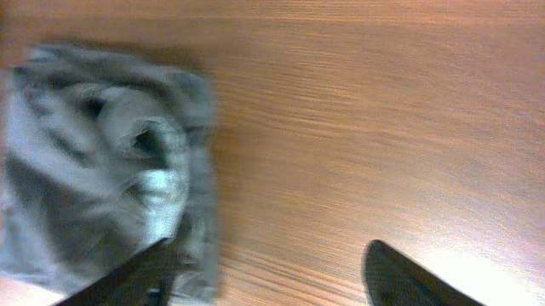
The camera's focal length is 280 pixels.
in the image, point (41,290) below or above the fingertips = below
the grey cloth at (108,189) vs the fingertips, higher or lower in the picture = higher
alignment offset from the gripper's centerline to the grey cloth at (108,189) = left 15 centimeters, down 7 centimeters
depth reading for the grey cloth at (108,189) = 26 centimeters
